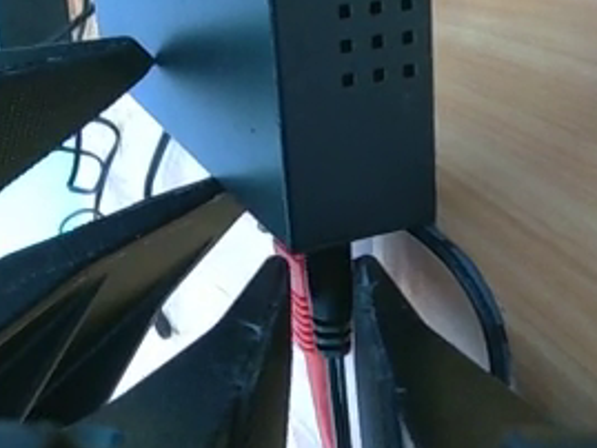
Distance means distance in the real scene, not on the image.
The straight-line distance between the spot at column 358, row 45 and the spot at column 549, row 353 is 5 centimetres.
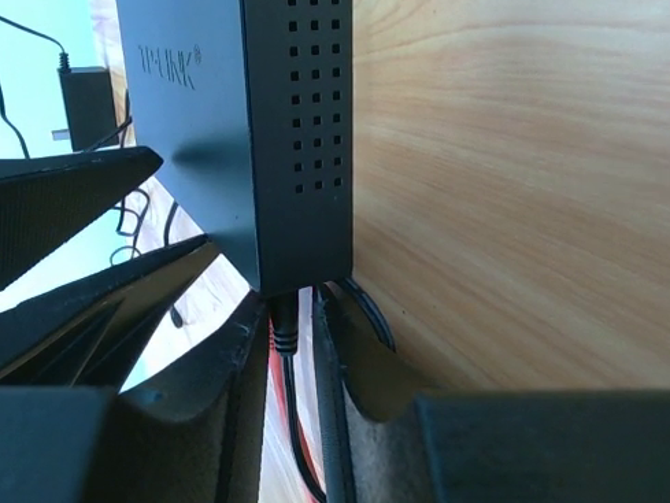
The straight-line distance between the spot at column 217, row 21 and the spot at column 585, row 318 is 9 centimetres.
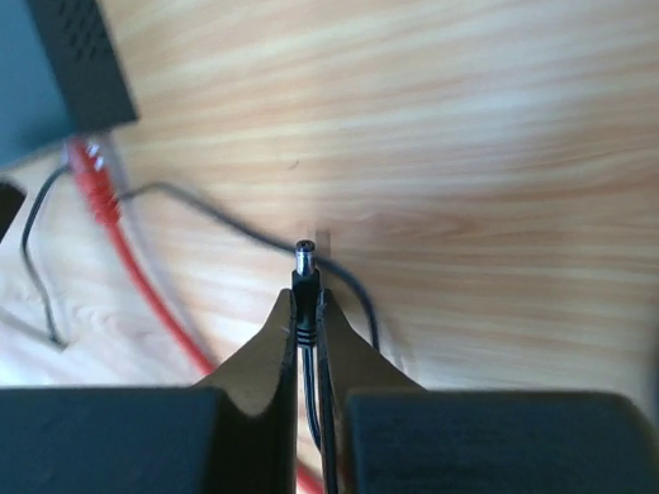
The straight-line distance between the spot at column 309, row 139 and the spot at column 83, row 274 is 18 centimetres.
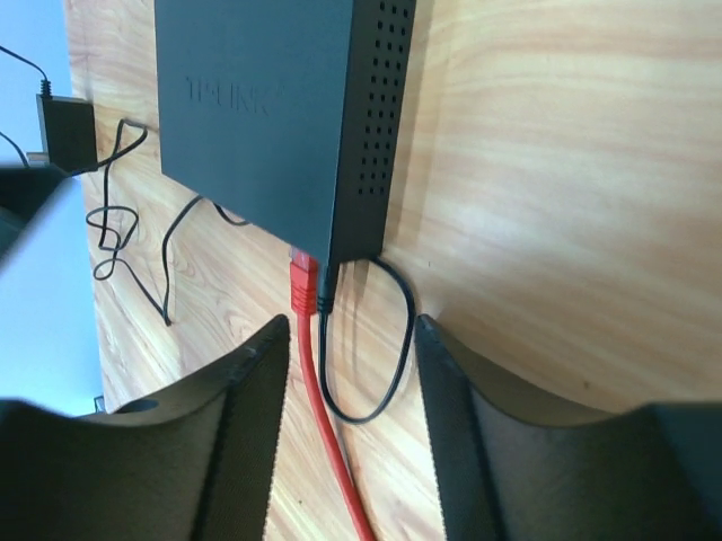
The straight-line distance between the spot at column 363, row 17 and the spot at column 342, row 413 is 16 centimetres.
